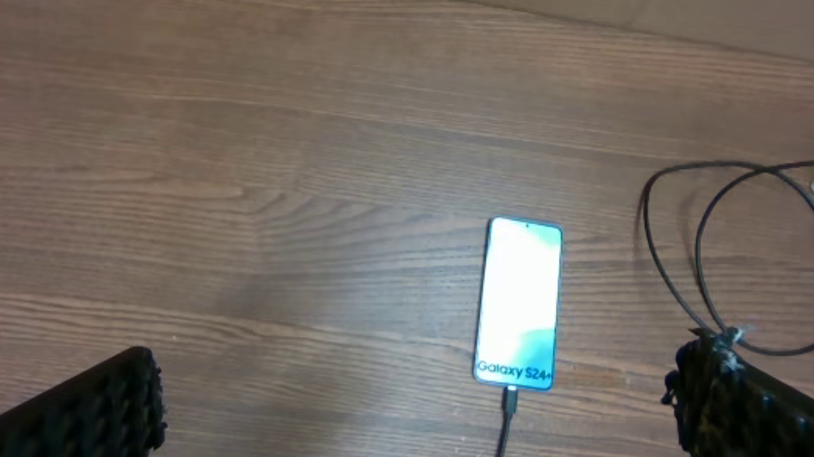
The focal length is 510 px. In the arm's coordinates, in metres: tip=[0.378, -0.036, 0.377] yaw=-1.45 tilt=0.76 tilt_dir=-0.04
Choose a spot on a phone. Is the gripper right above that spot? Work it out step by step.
Phone: at (521, 279)
Spot straight below the gripper: (338, 353)
Gap right in the image ≈ 0.173 m
Gap up in the image ≈ 0.071 m
Image right, in the arm's axes = (cos(yaw), sin(yaw)) = (cos(-1.45), sin(-1.45)) = (0.121, -0.993)
Image up, in the arm's axes = (-sin(yaw), cos(yaw)) = (0.993, 0.121)
Move = gap right × image right + gap up × image up = 0.173 × (0.121, -0.993) + 0.071 × (0.993, 0.121) = (0.091, -0.163) m
Goal = tip + move = (0.378, -0.036) + (0.091, -0.163) = (0.469, -0.199) m
Length of the move = √(0.091² + (-0.163)²) = 0.187 m
Lined up (within 0.02 m)? 0.187 ≥ 0.02, so no
